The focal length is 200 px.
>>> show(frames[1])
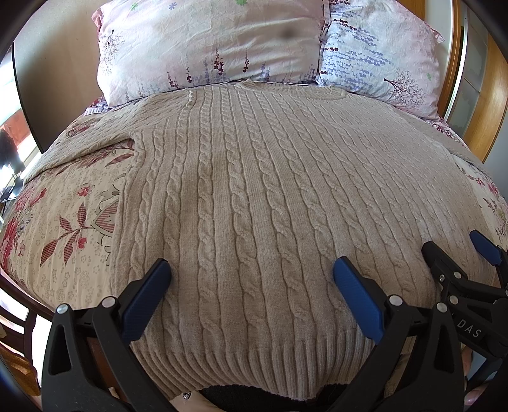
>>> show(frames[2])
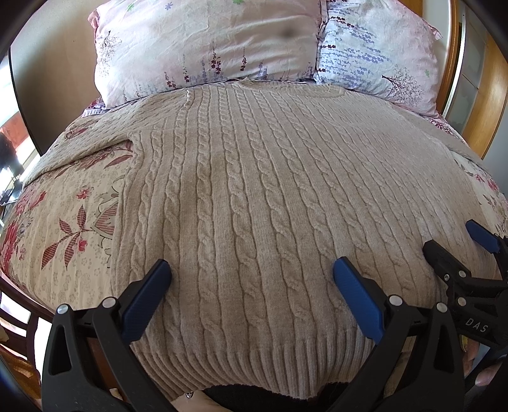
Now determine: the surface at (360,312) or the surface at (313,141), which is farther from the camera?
the surface at (313,141)
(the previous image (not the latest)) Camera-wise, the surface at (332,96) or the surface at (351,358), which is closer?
the surface at (351,358)
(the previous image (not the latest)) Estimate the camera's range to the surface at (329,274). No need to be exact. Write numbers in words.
ten centimetres
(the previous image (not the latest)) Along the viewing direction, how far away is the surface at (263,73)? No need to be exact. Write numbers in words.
thirty-four centimetres
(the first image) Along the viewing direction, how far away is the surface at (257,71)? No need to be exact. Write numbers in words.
thirty-four centimetres
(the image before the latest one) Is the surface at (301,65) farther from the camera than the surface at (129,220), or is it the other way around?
the surface at (301,65)
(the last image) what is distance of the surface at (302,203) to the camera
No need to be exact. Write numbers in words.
fourteen centimetres
